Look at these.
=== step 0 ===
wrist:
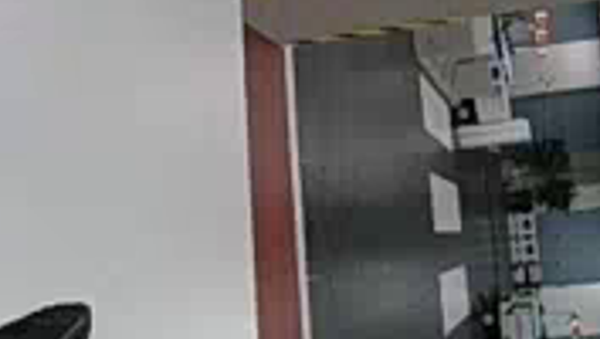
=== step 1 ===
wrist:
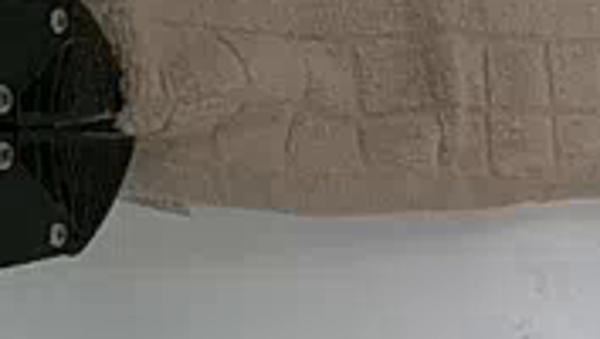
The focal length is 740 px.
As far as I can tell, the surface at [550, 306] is 0.9 feet from the camera.
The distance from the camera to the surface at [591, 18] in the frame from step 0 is 37.4 feet.
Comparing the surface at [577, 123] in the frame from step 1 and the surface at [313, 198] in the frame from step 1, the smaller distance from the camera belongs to the surface at [313, 198] in the frame from step 1.
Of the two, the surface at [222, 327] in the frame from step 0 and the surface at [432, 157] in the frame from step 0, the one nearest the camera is the surface at [222, 327] in the frame from step 0.
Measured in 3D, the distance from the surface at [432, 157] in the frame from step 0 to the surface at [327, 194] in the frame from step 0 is 11.5 feet.
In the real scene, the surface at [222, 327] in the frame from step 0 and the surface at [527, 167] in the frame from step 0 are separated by 38.5 feet, point to point.
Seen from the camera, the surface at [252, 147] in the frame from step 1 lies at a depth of 0.8 feet.
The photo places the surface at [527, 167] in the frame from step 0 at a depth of 38.3 feet.
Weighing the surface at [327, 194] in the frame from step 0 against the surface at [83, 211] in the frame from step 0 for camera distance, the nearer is the surface at [83, 211] in the frame from step 0.
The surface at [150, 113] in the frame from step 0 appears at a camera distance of 1.6 feet.
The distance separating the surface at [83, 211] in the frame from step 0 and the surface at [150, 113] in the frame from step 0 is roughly 0.3 feet.
